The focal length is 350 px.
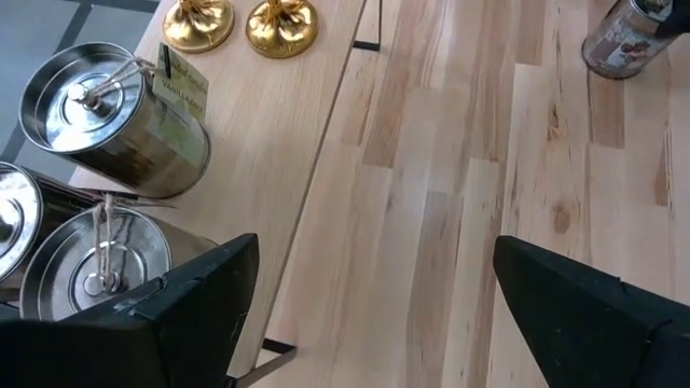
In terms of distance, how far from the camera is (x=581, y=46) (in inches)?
18.35

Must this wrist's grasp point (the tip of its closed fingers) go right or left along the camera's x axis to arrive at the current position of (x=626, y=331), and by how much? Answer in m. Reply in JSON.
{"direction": "right", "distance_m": 0.040}

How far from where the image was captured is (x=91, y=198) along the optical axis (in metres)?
0.22

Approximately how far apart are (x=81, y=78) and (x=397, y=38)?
39.5 cm

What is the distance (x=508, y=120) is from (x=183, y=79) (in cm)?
37.8

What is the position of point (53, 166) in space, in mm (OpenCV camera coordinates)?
(-1085, -115, 1274)

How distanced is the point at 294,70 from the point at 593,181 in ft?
1.20

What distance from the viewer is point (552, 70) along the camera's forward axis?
459 mm

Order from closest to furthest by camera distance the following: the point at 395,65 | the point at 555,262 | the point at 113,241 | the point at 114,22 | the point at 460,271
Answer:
the point at 555,262, the point at 113,241, the point at 460,271, the point at 395,65, the point at 114,22

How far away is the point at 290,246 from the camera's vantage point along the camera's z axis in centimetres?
26.5

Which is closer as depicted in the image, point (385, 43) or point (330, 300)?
point (330, 300)

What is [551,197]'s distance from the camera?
408mm

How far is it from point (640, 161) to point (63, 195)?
56.1 cm

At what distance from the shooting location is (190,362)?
0.07 meters

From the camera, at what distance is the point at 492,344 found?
0.37 metres

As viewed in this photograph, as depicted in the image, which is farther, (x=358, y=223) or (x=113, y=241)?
(x=358, y=223)

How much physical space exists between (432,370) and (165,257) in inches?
11.99

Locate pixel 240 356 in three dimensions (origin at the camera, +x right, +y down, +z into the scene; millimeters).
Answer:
(-74, 110, 240)

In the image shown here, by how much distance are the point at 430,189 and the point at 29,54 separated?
6.070 feet

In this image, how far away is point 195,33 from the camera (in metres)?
0.32

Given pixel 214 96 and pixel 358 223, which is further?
pixel 358 223

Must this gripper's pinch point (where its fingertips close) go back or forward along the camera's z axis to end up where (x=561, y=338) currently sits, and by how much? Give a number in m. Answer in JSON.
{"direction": "back", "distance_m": 0.032}

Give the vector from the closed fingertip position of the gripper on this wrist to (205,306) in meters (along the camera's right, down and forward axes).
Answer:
(-0.040, 0.004, -0.036)

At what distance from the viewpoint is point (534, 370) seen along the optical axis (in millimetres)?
356

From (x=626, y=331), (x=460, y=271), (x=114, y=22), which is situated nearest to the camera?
(x=626, y=331)

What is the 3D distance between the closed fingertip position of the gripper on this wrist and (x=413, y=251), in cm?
30.2

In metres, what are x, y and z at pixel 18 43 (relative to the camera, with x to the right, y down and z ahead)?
(-1.388, -0.651, 1.465)
